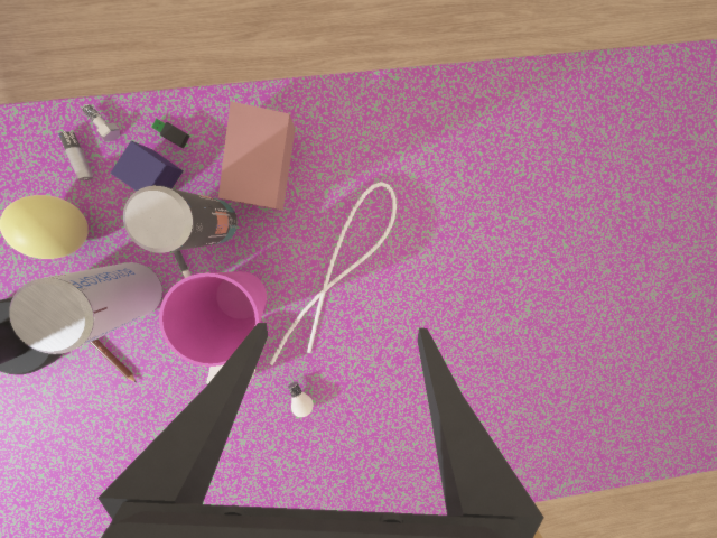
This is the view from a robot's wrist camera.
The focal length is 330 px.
* **the block located at (257, 156) z-depth (inches):** 13
* **the cup located at (211, 315) camera range (inches):** 15
* **distance from camera to the bulb located at (299, 400) (inches):** 16
* **estimated depth of the USB stick located at (170, 132) (inches):** 14
* **the can located at (177, 220) depth estimate (inches):** 10
